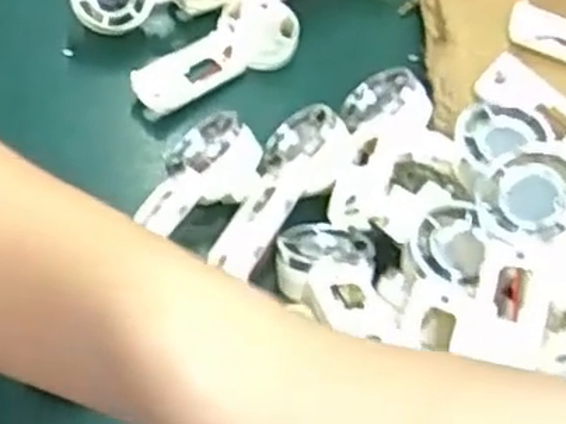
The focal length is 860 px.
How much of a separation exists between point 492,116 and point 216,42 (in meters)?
0.14

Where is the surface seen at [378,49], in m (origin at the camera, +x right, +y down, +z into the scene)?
(0.050, -0.085, 0.454)

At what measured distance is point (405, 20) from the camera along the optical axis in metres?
0.47

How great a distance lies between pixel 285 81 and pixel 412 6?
0.09 meters

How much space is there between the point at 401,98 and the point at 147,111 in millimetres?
121

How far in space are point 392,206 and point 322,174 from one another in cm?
3.4

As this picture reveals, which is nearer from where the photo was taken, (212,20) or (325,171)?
(325,171)

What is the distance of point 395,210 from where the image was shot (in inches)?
14.33

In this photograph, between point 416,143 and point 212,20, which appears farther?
point 212,20

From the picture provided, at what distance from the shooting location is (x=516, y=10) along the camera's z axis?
44.6cm

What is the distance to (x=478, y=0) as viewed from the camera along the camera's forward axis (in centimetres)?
46.9

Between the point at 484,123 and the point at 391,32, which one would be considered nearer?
the point at 484,123

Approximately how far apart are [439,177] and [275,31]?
12.1 centimetres

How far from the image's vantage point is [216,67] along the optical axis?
17.04 inches

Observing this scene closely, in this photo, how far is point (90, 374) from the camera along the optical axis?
0.21 m

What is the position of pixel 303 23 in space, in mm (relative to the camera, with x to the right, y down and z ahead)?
(11, -101, 462)

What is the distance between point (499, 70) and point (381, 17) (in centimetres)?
8.8

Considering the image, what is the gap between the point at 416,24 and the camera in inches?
18.41

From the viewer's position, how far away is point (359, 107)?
41.5cm

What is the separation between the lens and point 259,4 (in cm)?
43.0

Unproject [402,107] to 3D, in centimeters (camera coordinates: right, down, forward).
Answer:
(5.4, -4.7, 39.3)
